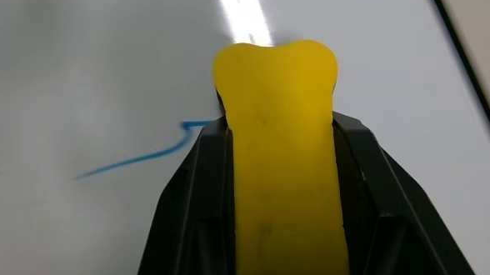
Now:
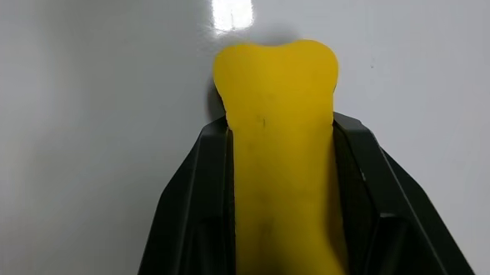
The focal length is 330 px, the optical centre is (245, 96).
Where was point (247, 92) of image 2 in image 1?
moved
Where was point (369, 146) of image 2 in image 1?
on the gripper
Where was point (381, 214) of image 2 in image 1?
on the gripper
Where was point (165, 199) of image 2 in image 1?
on the gripper
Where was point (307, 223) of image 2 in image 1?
moved
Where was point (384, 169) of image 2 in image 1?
on the gripper
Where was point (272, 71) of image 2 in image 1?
moved
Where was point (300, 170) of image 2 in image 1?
moved
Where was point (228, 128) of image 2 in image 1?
on the gripper
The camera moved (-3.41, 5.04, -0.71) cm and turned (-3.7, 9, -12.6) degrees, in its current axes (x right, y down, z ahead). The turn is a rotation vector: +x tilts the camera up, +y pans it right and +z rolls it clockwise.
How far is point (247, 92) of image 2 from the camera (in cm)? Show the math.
Same point in image 1: it moved, so can't triangulate
Depth ~ 8.7 cm
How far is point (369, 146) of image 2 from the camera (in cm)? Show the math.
Same point in image 1: it moves with the camera, so can't triangulate
Depth ~ 7.6 cm
